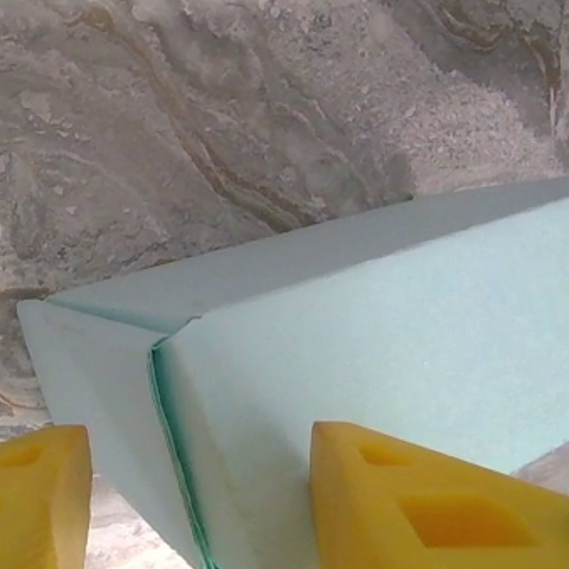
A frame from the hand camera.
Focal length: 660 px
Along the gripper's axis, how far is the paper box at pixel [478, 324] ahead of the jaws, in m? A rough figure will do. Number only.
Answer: 0.03
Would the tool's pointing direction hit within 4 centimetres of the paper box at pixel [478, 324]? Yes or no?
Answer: No.
